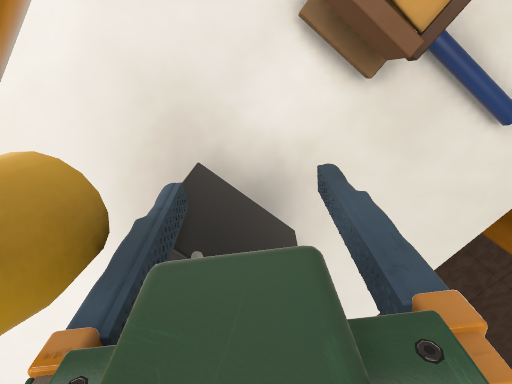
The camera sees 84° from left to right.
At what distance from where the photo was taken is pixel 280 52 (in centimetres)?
31.2

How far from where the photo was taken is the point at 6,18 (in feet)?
0.163

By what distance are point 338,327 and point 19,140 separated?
1.491 feet

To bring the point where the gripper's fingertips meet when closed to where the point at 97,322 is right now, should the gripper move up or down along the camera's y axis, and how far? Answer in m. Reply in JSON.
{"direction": "down", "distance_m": 0.040}

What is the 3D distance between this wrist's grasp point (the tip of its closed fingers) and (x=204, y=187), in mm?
93

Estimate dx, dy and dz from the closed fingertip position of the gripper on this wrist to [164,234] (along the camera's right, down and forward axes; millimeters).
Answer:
(-38, 22, -41)

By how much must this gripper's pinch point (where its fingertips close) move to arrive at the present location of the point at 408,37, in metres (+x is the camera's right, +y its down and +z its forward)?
(0.124, -0.119, 0.056)

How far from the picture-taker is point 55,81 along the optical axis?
330 millimetres

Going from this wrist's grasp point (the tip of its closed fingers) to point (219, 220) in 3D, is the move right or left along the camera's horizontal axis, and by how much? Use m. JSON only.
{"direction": "left", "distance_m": 0.026}

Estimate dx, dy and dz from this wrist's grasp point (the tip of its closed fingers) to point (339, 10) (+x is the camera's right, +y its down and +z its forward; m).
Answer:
(0.077, -0.157, 0.083)

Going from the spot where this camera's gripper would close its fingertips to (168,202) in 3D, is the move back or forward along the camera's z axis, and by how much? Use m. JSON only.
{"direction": "back", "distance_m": 0.025}

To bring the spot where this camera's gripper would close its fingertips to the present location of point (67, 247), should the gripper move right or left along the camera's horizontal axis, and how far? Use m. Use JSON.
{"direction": "left", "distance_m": 0.088}

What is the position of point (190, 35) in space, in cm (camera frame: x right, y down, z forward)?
(-7.1, -17.0, 30.8)

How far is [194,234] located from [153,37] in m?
0.243

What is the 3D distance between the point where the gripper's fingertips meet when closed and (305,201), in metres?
0.222

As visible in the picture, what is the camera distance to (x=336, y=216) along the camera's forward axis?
5.13 inches

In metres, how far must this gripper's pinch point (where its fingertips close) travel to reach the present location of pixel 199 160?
0.208

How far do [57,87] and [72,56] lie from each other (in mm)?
42

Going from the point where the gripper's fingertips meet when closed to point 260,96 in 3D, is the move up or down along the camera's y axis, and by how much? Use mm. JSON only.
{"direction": "up", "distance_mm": 108}

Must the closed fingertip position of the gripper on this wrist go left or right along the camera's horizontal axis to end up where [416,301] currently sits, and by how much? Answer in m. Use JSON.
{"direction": "right", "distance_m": 0.045}
